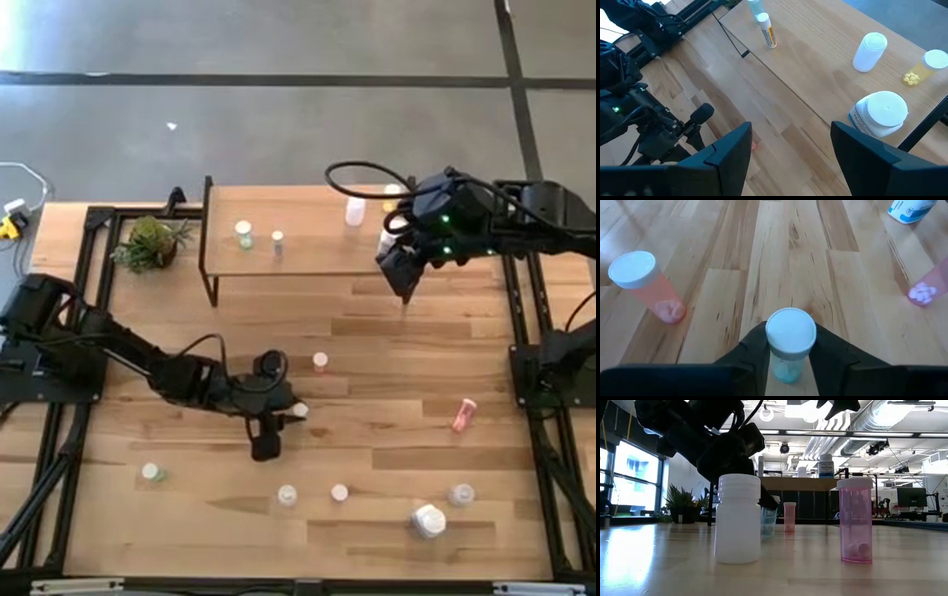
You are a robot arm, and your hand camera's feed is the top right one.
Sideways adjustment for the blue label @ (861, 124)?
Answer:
Just about 94 mm right.
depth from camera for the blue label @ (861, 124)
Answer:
Estimated at 219 mm.
